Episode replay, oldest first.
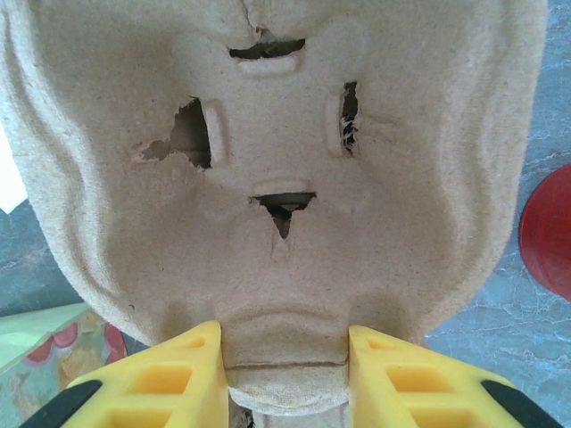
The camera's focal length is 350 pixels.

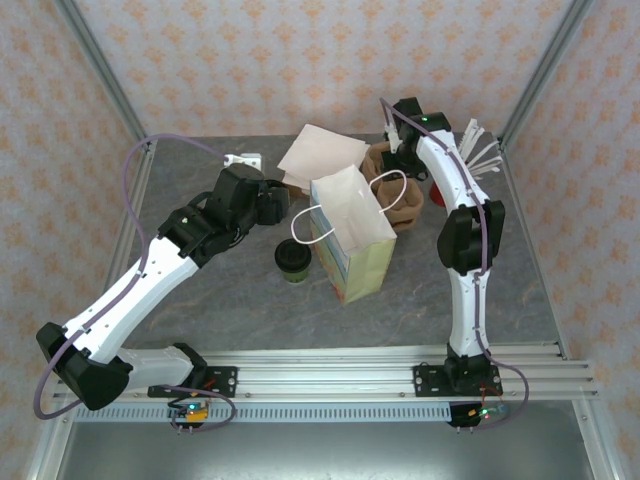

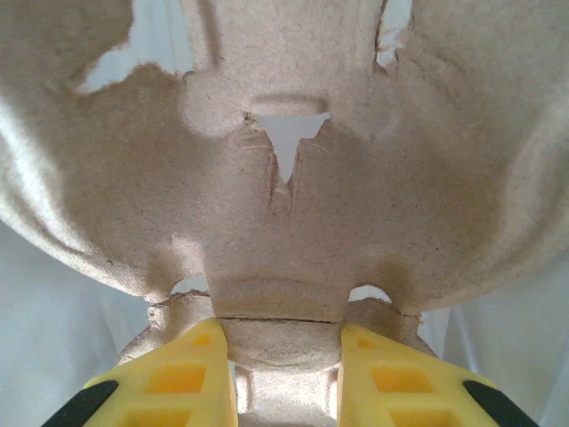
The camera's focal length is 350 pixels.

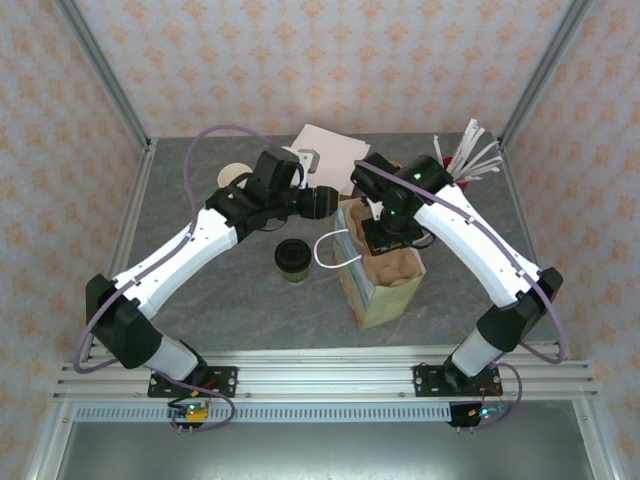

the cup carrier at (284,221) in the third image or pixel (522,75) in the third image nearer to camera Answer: Closer: pixel (522,75) in the third image
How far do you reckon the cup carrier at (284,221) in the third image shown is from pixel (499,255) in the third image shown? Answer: It comes to 53 millimeters.
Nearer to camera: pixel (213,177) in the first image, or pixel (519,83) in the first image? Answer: Pretty sure it's pixel (519,83) in the first image.
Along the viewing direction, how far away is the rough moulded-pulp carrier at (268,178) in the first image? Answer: The rough moulded-pulp carrier at (268,178) in the first image sits about 115 millimeters away.
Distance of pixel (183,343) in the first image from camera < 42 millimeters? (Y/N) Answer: N
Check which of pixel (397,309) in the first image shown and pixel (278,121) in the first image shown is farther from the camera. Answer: That would be pixel (278,121) in the first image shown.
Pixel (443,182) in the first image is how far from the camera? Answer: Depth: 79 millimeters.
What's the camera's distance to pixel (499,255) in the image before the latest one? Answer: Around 82 millimeters.
